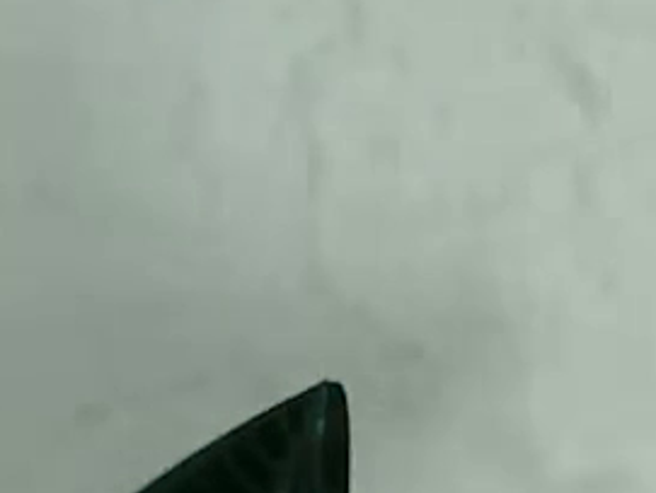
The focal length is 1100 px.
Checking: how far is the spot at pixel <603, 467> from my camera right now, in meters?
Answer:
0.199m.
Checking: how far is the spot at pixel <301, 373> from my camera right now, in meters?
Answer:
0.211m.
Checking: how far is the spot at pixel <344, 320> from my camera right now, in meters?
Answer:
0.210m.
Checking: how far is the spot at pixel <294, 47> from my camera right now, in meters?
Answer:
0.222m.
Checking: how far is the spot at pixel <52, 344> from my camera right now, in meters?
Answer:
0.223m.
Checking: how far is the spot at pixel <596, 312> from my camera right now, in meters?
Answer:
0.204m.
